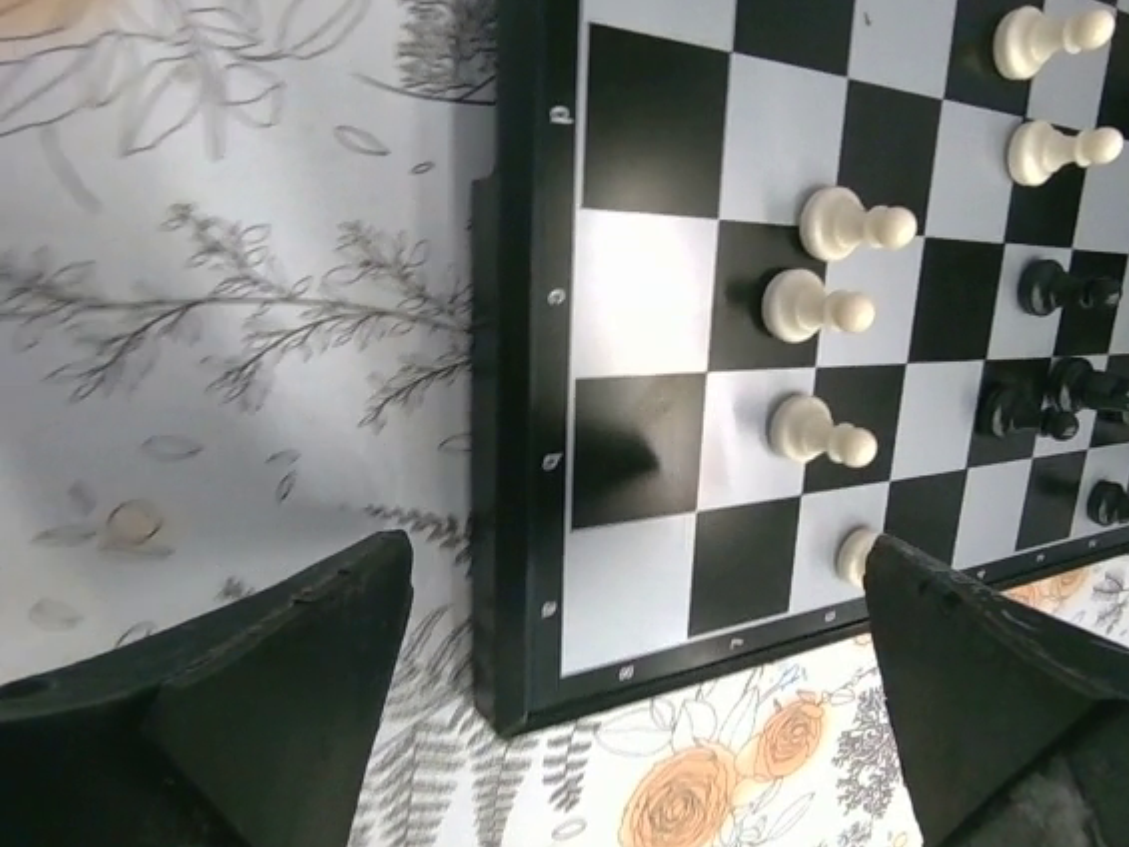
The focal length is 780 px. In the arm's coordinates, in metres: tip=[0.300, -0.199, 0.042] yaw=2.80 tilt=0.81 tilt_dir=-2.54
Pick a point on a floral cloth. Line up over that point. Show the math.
Floral cloth: pixel (246, 148)
Going straight down, the gripper lands at: (592, 527)
Error right in the picture ≈ -0.057 m
Error up in the picture ≈ 0.072 m
Picture right, in the arm's axes = (cos(yaw), sin(yaw)) = (cos(2.80), sin(2.80)) = (-0.942, 0.335)
Picture up, in the arm's axes = (-sin(yaw), cos(yaw)) = (-0.335, -0.942)
Move = error right × picture right + error up × picture up = -0.057 × (-0.942, 0.335) + 0.072 × (-0.335, -0.942) = (0.030, -0.087) m
New position = tip + move = (0.300, -0.199) + (0.030, -0.087) = (0.330, -0.286) m
Distance to move = √(0.030² + (-0.087)²) = 0.092 m
Lined up before moving (within 0.02 m)? 0.092 ≥ 0.02, so no
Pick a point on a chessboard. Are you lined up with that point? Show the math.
Chessboard: pixel (682, 102)
Going straight down, the gripper lands at: (592, 527)
Error right in the picture ≈ 0.018 m
Error up in the picture ≈ 0.084 m
Picture right, in the arm's axes = (cos(yaw), sin(yaw)) = (cos(2.80), sin(2.80)) = (-0.942, 0.335)
Picture up, in the arm's axes = (-sin(yaw), cos(yaw)) = (-0.335, -0.942)
Move = error right × picture right + error up × picture up = 0.018 × (-0.942, 0.335) + 0.084 × (-0.335, -0.942) = (-0.045, -0.073) m
New position = tip + move = (0.300, -0.199) + (-0.045, -0.073) = (0.255, -0.272) m
Distance to move = √((-0.045)² + (-0.073)²) = 0.086 m
Lined up (within 0.02 m)? 0.086 ≥ 0.02, so no
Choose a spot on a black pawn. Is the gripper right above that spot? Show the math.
Black pawn: pixel (1046, 288)
Going straight down, the gripper lands at: (592, 527)
Error right in the picture ≈ 0.137 m
Error up in the picture ≈ 0.048 m
Picture right, in the arm's axes = (cos(yaw), sin(yaw)) = (cos(2.80), sin(2.80)) = (-0.942, 0.335)
Picture up, in the arm's axes = (-sin(yaw), cos(yaw)) = (-0.335, -0.942)
Move = error right × picture right + error up × picture up = 0.137 × (-0.942, 0.335) + 0.048 × (-0.335, -0.942) = (-0.145, 0.001) m
New position = tip + move = (0.300, -0.199) + (-0.145, 0.001) = (0.155, -0.198) m
Distance to move = √((-0.145)² + 0.001²) = 0.145 m
Lined up (within 0.02 m)? 0.145 ≥ 0.02, so no
